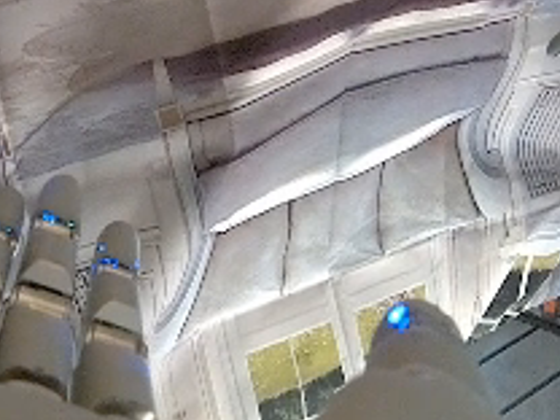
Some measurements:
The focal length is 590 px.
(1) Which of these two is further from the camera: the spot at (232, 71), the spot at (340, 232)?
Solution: the spot at (340, 232)
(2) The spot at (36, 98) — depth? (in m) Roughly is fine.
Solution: 0.59 m
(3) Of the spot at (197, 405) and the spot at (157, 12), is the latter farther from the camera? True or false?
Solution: false
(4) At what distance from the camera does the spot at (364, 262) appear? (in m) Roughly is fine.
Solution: 1.01 m
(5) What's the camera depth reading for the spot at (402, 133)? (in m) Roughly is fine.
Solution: 0.95 m
